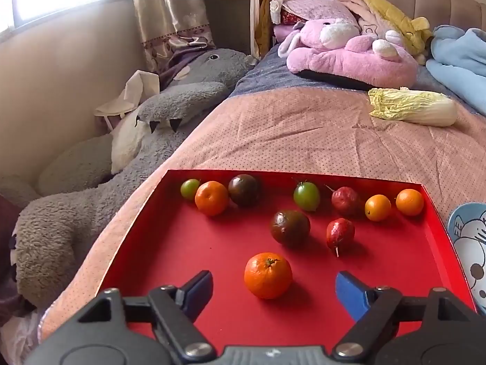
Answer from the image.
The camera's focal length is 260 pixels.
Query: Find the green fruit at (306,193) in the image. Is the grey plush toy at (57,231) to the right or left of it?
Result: Left
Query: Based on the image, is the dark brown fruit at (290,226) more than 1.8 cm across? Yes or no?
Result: Yes
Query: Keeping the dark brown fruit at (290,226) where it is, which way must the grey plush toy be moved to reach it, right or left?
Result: Right
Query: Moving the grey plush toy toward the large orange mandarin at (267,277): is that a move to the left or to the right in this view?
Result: Right
